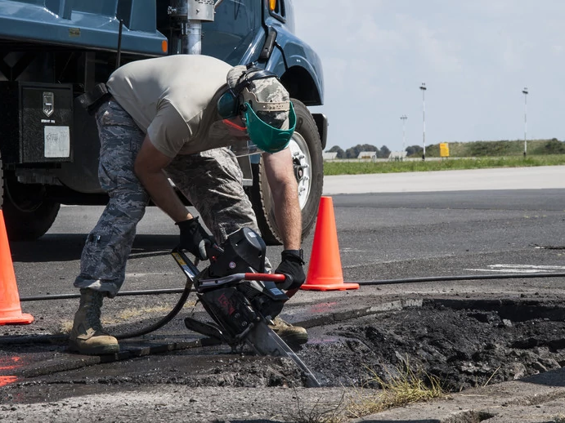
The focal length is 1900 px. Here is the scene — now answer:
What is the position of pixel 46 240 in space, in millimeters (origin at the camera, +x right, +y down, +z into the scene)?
(-2457, 302, 19766)

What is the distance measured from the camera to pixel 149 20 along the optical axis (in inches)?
594

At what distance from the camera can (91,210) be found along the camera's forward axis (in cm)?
2931

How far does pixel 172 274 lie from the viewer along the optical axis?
14703mm

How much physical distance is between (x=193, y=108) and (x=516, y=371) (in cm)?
188

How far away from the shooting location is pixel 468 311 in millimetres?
11578

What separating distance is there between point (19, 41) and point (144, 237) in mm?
7628

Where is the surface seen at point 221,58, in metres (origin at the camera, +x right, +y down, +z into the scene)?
(-0.52, -1.32, 16.34)

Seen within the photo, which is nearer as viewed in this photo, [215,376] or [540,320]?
[215,376]

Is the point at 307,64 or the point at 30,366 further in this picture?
the point at 307,64

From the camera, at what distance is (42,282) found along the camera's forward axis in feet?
45.8

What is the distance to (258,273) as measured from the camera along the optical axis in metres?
8.45

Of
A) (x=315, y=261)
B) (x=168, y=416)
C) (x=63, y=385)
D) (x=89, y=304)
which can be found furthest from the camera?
(x=315, y=261)

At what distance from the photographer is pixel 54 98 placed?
14.2 m

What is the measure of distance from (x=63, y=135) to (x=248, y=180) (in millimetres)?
2372

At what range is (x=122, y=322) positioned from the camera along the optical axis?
34.9ft

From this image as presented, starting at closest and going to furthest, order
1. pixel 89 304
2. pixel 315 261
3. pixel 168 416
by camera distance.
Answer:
pixel 168 416, pixel 89 304, pixel 315 261

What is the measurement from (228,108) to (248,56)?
326 inches

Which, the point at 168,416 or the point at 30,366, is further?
the point at 30,366

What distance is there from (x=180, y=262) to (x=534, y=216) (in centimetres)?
1680

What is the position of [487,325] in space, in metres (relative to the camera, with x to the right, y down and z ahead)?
(1.16, 0.64, 10.74)

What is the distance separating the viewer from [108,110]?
30.6 feet

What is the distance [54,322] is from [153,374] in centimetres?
277
